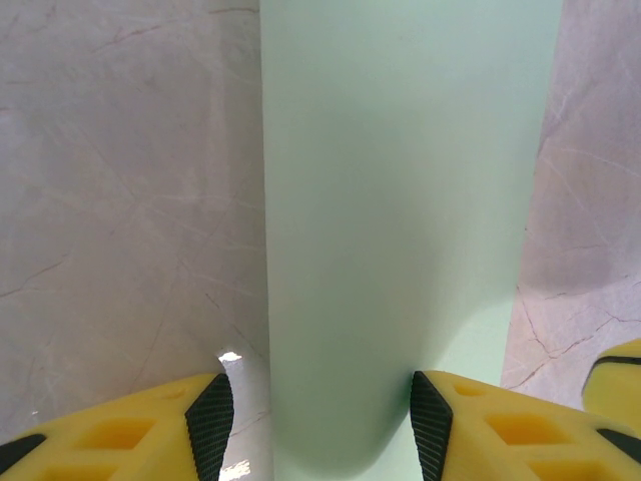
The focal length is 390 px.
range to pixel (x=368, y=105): 0.084 meters
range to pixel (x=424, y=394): 0.082 meters
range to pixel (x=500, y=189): 0.109 meters
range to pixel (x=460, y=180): 0.101 meters
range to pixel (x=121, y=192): 0.072 meters
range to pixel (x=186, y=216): 0.078 meters
